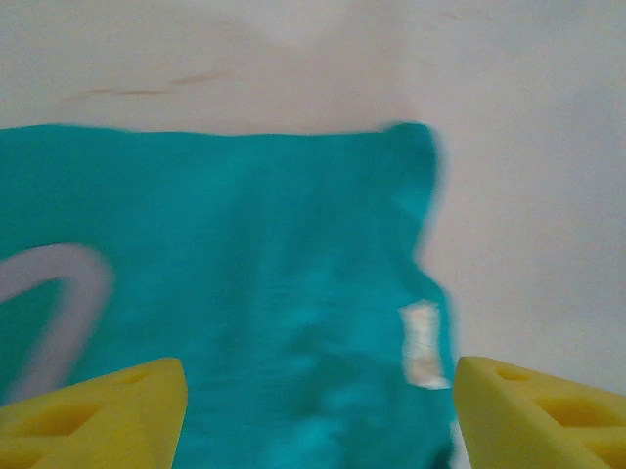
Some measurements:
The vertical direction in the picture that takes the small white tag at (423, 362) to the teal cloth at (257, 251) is up.
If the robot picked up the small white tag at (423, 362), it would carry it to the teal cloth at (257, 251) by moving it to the left in the frame.
